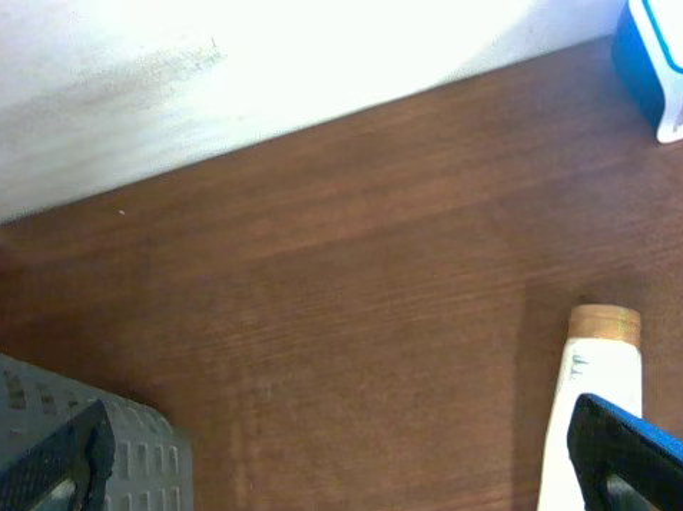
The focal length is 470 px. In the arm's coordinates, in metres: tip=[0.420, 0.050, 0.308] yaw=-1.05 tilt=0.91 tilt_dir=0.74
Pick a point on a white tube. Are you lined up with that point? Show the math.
White tube: at (602, 357)
Where the gripper would land, going straight down: (444, 456)
Offset right in the picture ≈ 0.121 m
Offset up in the picture ≈ 0.066 m
Picture right, in the arm's axes = (cos(yaw), sin(yaw)) = (cos(-1.05), sin(-1.05)) = (0.498, -0.867)
Picture up, in the arm's axes = (-sin(yaw), cos(yaw)) = (0.867, 0.498)
Move = offset right × picture right + offset up × picture up = 0.121 × (0.498, -0.867) + 0.066 × (0.867, 0.498) = (0.117, -0.072) m
Goal = tip + move = (0.420, 0.050) + (0.117, -0.072) = (0.537, -0.022) m
Distance to move = √(0.117² + (-0.072)²) = 0.137 m
Lined up (within 0.02 m)? 0.137 ≥ 0.02, so no
